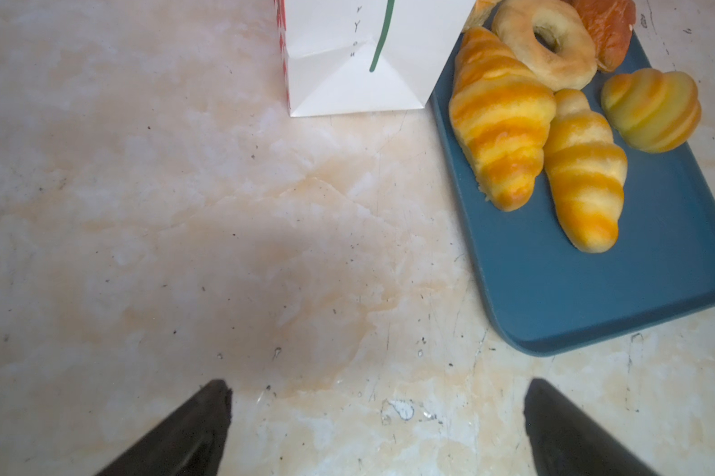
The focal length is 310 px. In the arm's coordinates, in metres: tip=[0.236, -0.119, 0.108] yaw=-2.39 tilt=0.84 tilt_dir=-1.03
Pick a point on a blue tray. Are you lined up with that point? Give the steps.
Blue tray: pixel (564, 299)
Going straight down, the gripper lands at: (336, 373)
Error right in the image ≈ 0.175 m
Error up in the image ≈ 0.046 m
Image right, in the arm's axes = (cos(yaw), sin(yaw)) = (cos(-2.39), sin(-2.39)) = (-0.731, -0.683)
Image up, in the arm's axes = (-sin(yaw), cos(yaw)) = (0.683, -0.731)
Move = error right · image right + error up · image up = 0.175 · (-0.731, -0.683) + 0.046 · (0.683, -0.731) = (-0.097, -0.153) m
New position = tip + move = (0.236, -0.119) + (-0.097, -0.153) = (0.139, -0.272) m
Length of the move = √((-0.097)² + (-0.153)²) = 0.181 m
Lined up (within 0.02 m)? 0.181 ≥ 0.02, so no
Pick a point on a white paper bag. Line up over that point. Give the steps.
White paper bag: pixel (357, 66)
Going straight down, the gripper lands at: (336, 373)
Error right in the image ≈ -0.001 m
Error up in the image ≈ 0.166 m
Image right, in the arm's axes = (cos(yaw), sin(yaw)) = (cos(-2.39), sin(-2.39)) = (-0.731, -0.683)
Image up, in the arm's axes = (-sin(yaw), cos(yaw)) = (0.683, -0.731)
Move = error right · image right + error up · image up = -0.001 · (-0.731, -0.683) + 0.166 · (0.683, -0.731) = (0.114, -0.121) m
New position = tip + move = (0.236, -0.119) + (0.114, -0.121) = (0.350, -0.240) m
Length of the move = √(0.114² + (-0.121)²) = 0.166 m
Lined up before the move (within 0.02 m)? 0.166 ≥ 0.02, so no
